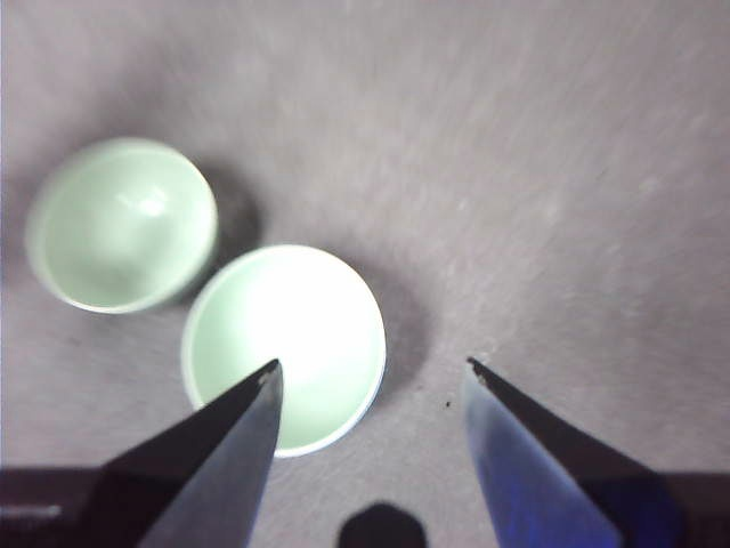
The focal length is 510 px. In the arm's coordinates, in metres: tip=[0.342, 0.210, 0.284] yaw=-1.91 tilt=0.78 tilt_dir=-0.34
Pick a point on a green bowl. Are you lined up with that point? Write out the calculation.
Green bowl: pixel (290, 303)
Where the gripper would land if lowered vertically: (370, 450)
Error right in the picture ~ -0.066 m
Error up in the picture ~ 0.109 m
Picture right, in the arm's axes = (cos(yaw), sin(yaw)) = (cos(-1.91), sin(-1.91)) = (-0.333, -0.943)
Picture up, in the arm's axes = (-sin(yaw), cos(yaw)) = (0.943, -0.333)
Move = error right * picture right + error up * picture up = -0.066 * (-0.333, -0.943) + 0.109 * (0.943, -0.333) = (0.125, 0.026) m
New position = tip + move = (0.342, 0.210) + (0.125, 0.026) = (0.467, 0.236) m
Distance to move = sqrt(0.125**2 + 0.026**2) = 0.128 m
Lined up (within 0.02 m)? 0.128 >= 0.02, so no
